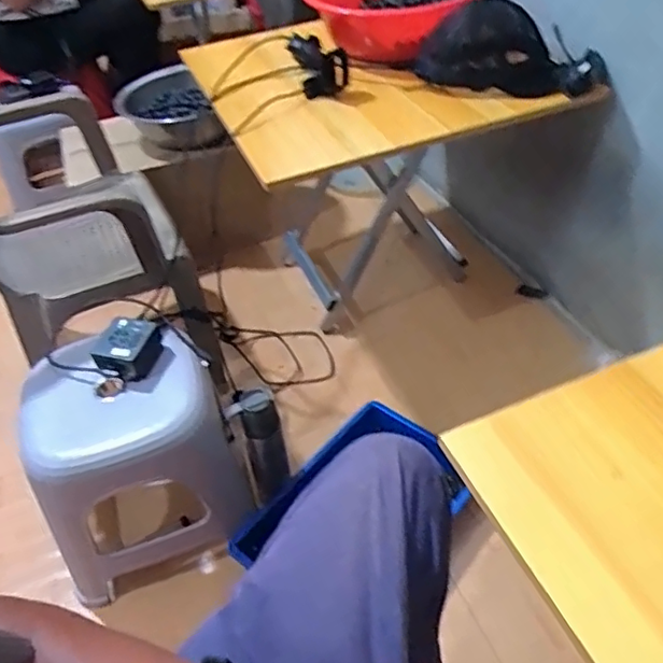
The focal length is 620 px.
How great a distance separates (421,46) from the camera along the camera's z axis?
1.023m

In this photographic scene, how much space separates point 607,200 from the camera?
110.3cm

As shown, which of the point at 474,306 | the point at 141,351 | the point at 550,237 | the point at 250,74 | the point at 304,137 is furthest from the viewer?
the point at 474,306

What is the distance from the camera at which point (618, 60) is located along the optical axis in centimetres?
98.8

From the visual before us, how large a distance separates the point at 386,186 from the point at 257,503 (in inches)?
23.69

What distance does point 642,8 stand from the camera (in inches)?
36.97

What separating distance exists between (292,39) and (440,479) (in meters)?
0.827

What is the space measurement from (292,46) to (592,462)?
2.851ft

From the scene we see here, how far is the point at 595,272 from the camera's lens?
46.64 inches

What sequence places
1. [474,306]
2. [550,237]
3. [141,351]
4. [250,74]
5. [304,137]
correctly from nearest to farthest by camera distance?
1. [141,351]
2. [304,137]
3. [250,74]
4. [550,237]
5. [474,306]

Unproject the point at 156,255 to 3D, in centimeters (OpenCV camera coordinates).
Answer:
(-27.7, -12.0, 97.2)

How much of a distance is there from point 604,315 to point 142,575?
92.9 cm

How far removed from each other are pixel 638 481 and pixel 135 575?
697 mm

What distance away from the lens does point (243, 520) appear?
97.2cm

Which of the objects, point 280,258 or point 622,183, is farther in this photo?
point 280,258

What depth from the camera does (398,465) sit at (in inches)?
23.44

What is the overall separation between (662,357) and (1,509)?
979 mm

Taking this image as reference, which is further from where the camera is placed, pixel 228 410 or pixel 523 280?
pixel 523 280

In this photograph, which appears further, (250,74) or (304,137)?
(250,74)

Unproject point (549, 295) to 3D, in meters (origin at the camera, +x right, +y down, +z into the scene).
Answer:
(0.457, -0.076, 1.301)

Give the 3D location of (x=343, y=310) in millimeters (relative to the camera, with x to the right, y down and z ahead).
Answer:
(27, -47, 1377)

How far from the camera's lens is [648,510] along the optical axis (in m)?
0.532

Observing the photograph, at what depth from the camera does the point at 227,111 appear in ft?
3.575
